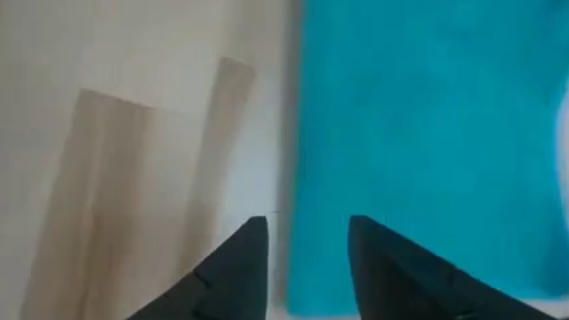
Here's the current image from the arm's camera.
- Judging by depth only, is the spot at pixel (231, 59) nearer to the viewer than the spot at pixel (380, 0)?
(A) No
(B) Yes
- (B)
